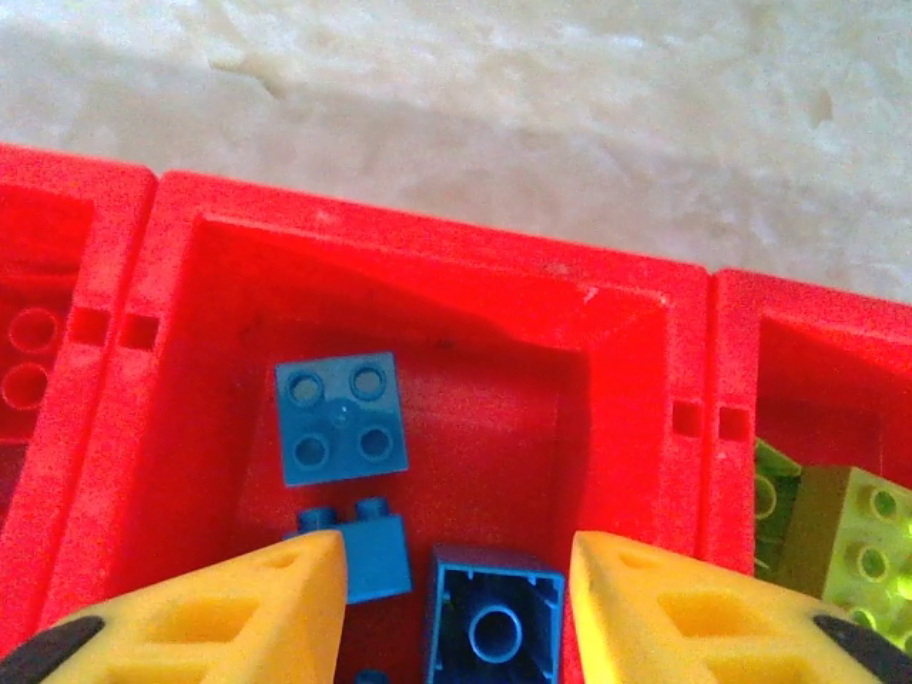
### If the wrist rolled 180 degrees so the camera is upside down, would the green lego @ (x=847, y=552) show up to the left or right of the blue brick @ (x=375, y=535)?
left

### If the box drawn around the blue lego @ (x=339, y=413) is expanded until it covers the green lego @ (x=847, y=552) too, which vertical edge of the box stays where it was, the left or right one?
left

### With y pointing up, when moving the mouse from the blue lego @ (x=339, y=413) to the green lego @ (x=847, y=552), is the vertical offset negative or positive?
negative

### Which of the blue lego @ (x=339, y=413) or the green lego @ (x=847, y=552) survives longer if the picture is cropped upward from its bottom?
the blue lego

